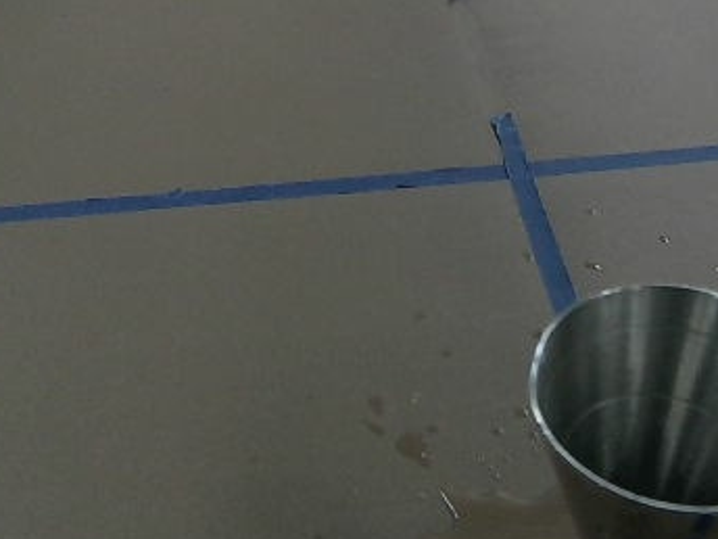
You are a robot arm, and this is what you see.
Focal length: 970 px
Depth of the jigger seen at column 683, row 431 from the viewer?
approx. 176 millimeters
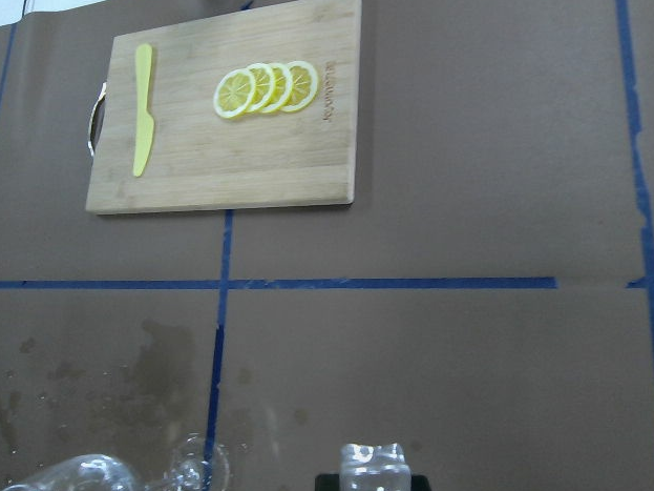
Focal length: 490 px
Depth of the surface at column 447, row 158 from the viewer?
approx. 470 millimeters
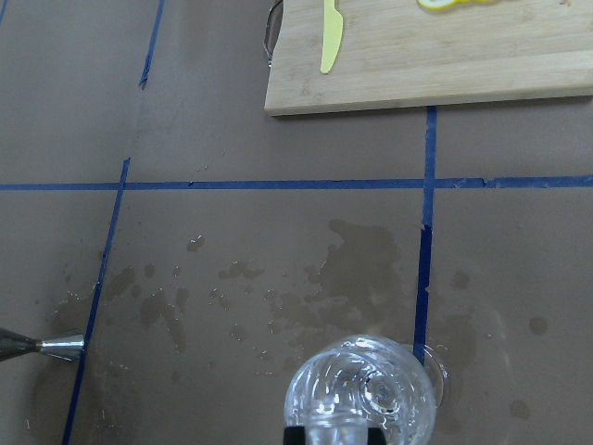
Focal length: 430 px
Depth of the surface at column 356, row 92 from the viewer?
approx. 458 millimeters
